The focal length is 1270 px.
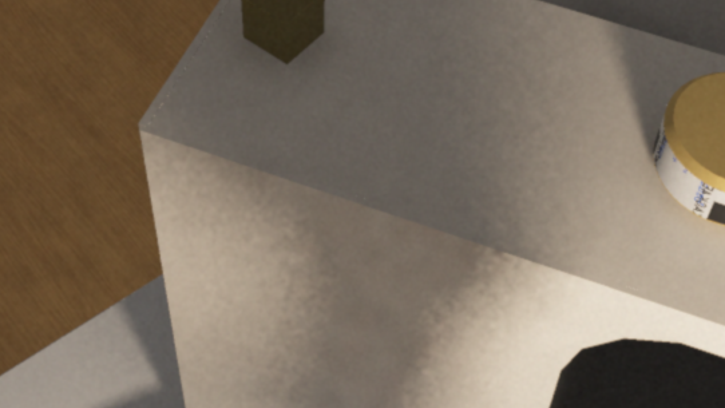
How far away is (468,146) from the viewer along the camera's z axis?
682 mm

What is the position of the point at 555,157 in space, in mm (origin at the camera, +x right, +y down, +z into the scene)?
(104, -25, 679)

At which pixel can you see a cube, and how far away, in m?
(282, 15), 0.689 m

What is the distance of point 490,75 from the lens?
0.713 meters

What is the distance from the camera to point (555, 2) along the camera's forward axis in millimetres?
845

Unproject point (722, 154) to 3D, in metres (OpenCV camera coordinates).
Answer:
(0.184, -0.025, 0.639)

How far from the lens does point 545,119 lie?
27.35 inches

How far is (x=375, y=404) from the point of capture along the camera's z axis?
82.5 cm

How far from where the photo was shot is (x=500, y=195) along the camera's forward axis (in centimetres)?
66.3

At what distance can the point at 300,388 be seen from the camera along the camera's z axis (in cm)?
84.7

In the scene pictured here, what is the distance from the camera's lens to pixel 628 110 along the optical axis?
0.701 m
